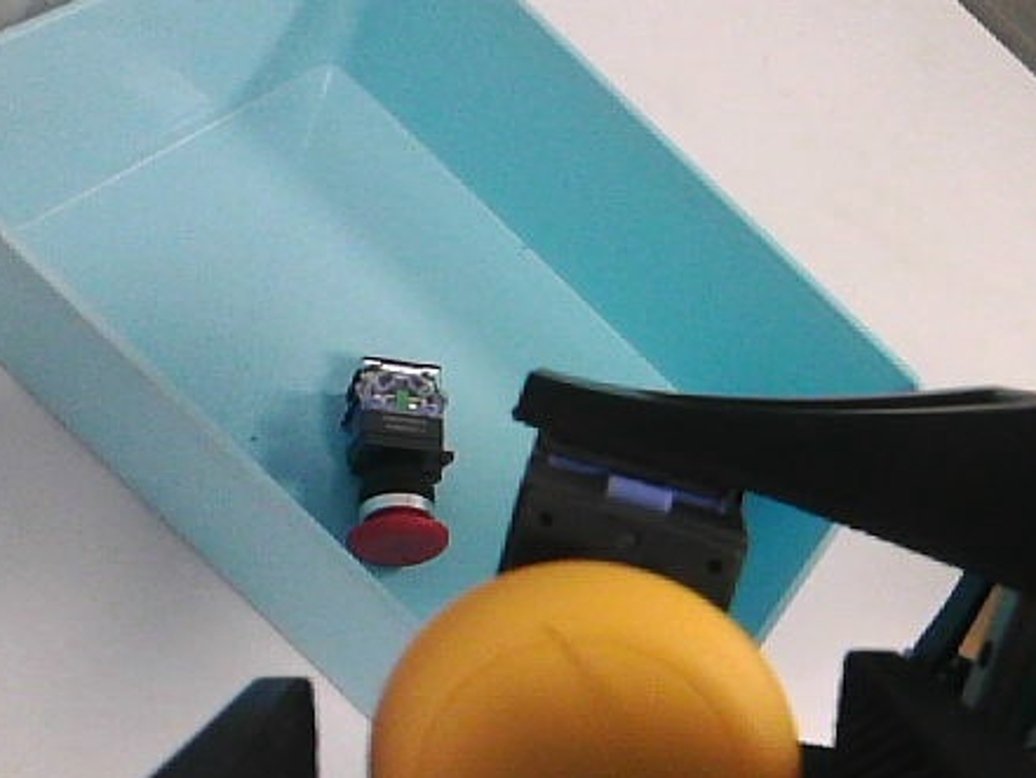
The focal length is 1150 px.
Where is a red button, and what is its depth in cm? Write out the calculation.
Pixel: (398, 537)
Opposite edges: (348, 537), (447, 537)
Apparent span = 447 - 348 = 99 px
Physical span ≈ 3.6 cm
Depth = focal length × physical span / apparent span = 1150 × 3.6 / 99 = 41.8 cm
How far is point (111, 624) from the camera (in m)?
0.404
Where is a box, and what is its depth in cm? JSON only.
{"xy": [304, 149], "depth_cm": 52.4}
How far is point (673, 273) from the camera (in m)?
0.514
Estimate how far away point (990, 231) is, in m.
0.737
